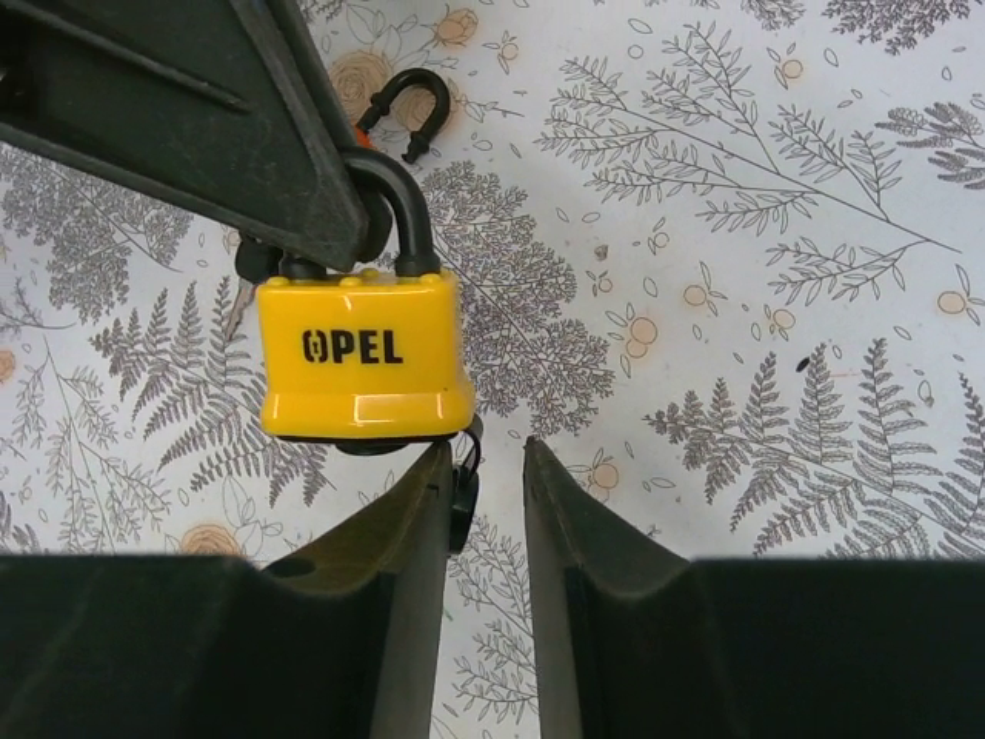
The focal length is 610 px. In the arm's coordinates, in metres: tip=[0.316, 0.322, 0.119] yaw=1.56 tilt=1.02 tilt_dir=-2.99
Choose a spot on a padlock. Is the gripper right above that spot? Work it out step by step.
Padlock: pixel (363, 357)
Spot straight below the gripper: (556, 453)
Offset right in the image ≈ -0.020 m
Offset up in the image ≈ 0.021 m
Image right, in the arm's axes = (cos(yaw), sin(yaw)) = (cos(1.56), sin(1.56)) = (0.011, 1.000)
Image up, in the arm's axes = (-sin(yaw), cos(yaw)) = (-1.000, 0.011)
Move = offset right × image right + offset up × image up = -0.020 × (0.011, 1.000) + 0.021 × (-1.000, 0.011) = (-0.021, -0.020) m
Goal = tip + move = (0.316, 0.322) + (-0.021, -0.020) = (0.295, 0.302) m
Length of the move = √((-0.021)² + (-0.020)²) = 0.029 m
Lined up (within 0.02 m)? 0.029 ≥ 0.02, so no
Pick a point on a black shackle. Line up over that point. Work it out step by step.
Black shackle: pixel (411, 77)
Spot straight below the gripper: (556, 453)
Offset right in the image ≈ -0.062 m
Offset up in the image ≈ 0.167 m
Image right, in the arm's axes = (cos(yaw), sin(yaw)) = (cos(1.56), sin(1.56)) = (0.011, 1.000)
Image up, in the arm's axes = (-sin(yaw), cos(yaw)) = (-1.000, 0.011)
Move = offset right × image right + offset up × image up = -0.062 × (0.011, 1.000) + 0.167 × (-1.000, 0.011) = (-0.168, -0.060) m
Goal = tip + move = (0.316, 0.322) + (-0.168, -0.060) = (0.148, 0.262) m
Length of the move = √((-0.168)² + (-0.060)²) = 0.178 m
Lined up before moving (within 0.02 m)? 0.178 ≥ 0.02, so no
